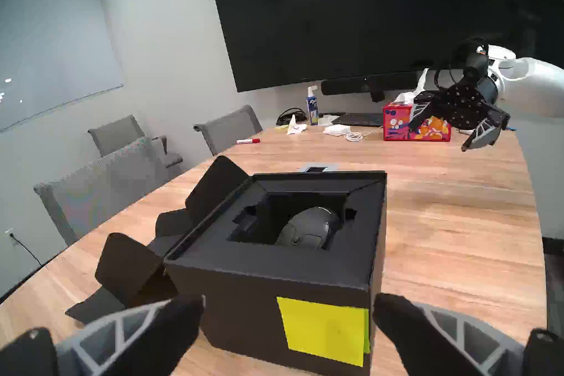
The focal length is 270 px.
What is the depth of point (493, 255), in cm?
39.9
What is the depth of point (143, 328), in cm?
7.6
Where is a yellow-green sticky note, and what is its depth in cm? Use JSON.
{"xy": [323, 331], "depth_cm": 23.7}
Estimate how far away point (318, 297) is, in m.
0.218
